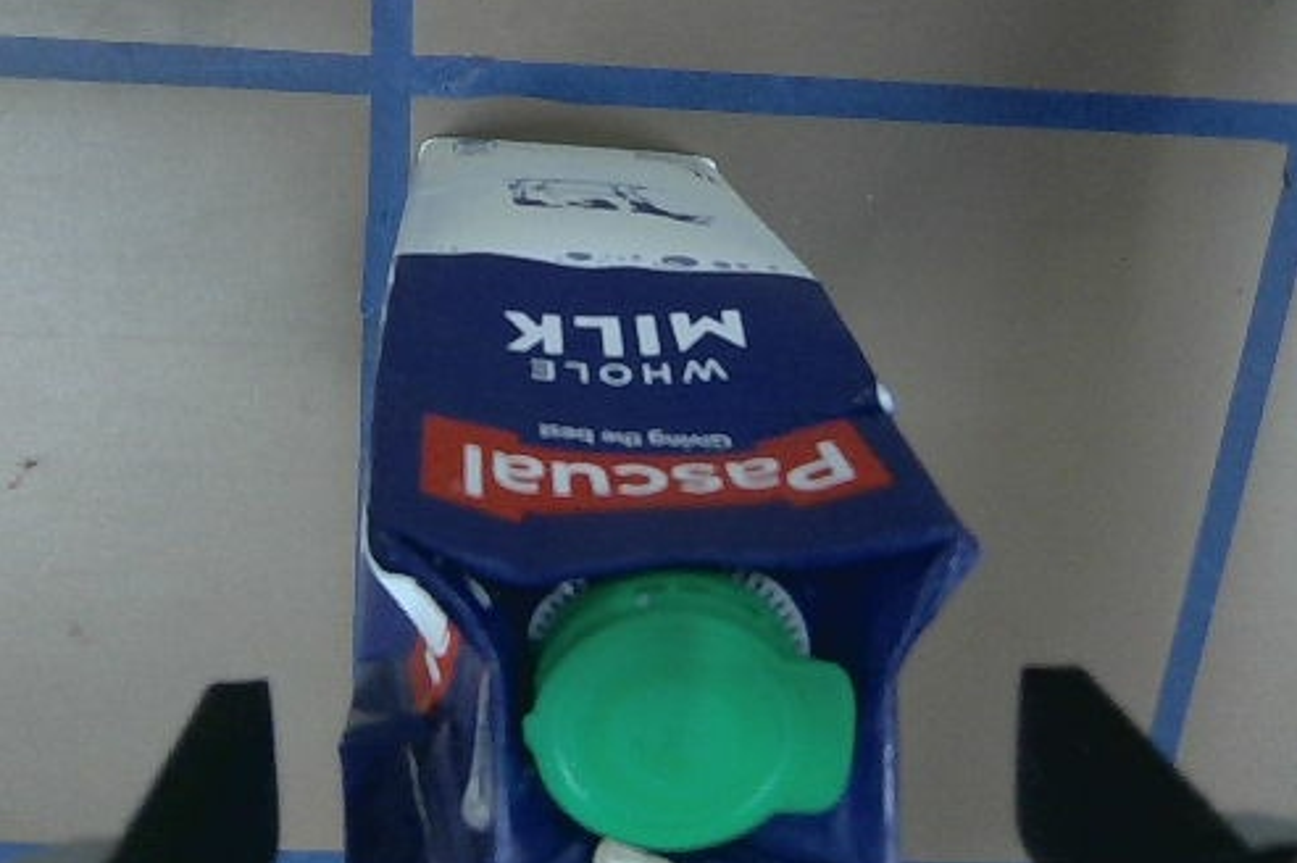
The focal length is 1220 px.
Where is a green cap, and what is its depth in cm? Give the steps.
Pixel: (685, 724)
Opposite edges: (532, 711), (853, 711)
Span in the image = 853 - 532 = 321 px
Actual span ~ 3.5 cm
Depth = focal length * actual span / span in the image = 1220 * 3.5 / 321 = 13.3 cm
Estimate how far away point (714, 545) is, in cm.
14.0
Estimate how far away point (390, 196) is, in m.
0.309
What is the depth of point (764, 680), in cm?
13.1
